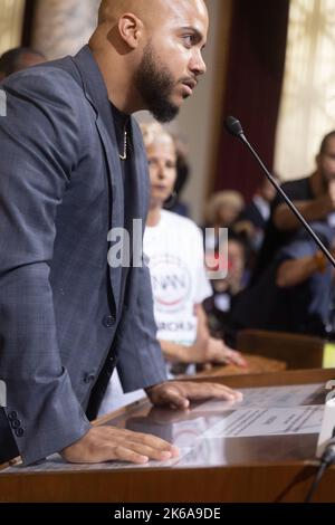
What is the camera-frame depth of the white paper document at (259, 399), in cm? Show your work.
Edges: (197, 406), (316, 398)
Real size across the view ≈ 20.5 cm
Size in the image = √((316 − 197)² + (406 − 398)²) = 119 px
Focal length ≈ 910 px
Distance = focal length × real size ÷ size in the image = 910 × 20.5 ÷ 119 = 156.8 cm
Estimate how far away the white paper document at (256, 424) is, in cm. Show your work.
Edges: (208, 429), (321, 424)
Real size across the view ≈ 16.3 cm
Size in the image = √((321 − 208)² + (429 − 424)²) = 113 px
Distance = focal length × real size ÷ size in the image = 910 × 16.3 ÷ 113 = 131.3 cm
